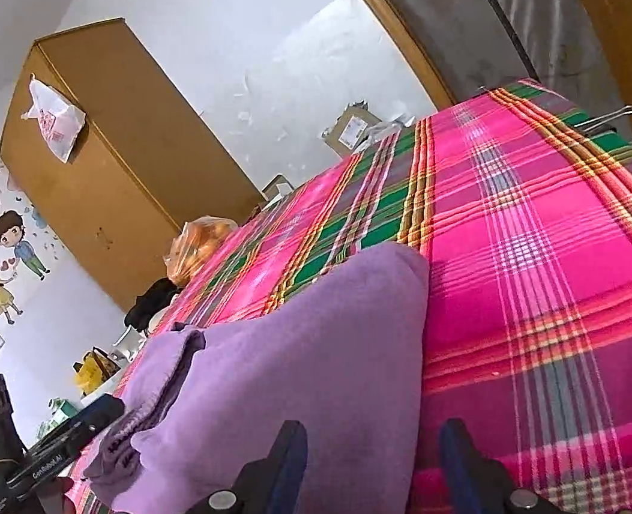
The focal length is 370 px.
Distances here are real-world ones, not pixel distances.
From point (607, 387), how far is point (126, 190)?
1.562m

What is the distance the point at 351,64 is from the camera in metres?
1.372

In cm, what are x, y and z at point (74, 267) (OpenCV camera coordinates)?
(-134.9, -1.8, 173.5)

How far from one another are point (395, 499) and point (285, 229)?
0.470 meters

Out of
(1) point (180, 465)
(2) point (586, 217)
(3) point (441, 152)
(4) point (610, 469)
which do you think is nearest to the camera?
(4) point (610, 469)

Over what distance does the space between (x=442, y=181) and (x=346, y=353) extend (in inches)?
9.10

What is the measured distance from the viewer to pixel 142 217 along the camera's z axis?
4.592ft

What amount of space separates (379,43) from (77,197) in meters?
1.446

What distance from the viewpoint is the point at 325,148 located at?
1.629 m

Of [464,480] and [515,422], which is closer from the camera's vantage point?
[464,480]

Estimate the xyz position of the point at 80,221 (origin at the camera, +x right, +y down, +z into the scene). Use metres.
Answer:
(-1.160, -0.232, 1.545)

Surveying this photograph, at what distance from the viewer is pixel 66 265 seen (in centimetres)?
170.2

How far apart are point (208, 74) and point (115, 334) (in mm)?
1405

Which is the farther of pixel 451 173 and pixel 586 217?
pixel 451 173

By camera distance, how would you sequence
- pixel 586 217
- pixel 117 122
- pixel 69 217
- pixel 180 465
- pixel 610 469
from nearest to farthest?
pixel 610 469 < pixel 586 217 < pixel 180 465 < pixel 117 122 < pixel 69 217

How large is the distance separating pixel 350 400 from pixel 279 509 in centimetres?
6.8

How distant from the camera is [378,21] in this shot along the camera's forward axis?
1.231 metres

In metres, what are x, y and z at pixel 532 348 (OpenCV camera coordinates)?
(0.083, 0.033, 0.121)

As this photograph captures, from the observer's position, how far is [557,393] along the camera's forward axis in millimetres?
98

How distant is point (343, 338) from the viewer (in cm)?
16.1

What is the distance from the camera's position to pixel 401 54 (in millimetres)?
1283

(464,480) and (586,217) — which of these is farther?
(586,217)

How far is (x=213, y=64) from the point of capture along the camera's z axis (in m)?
1.538
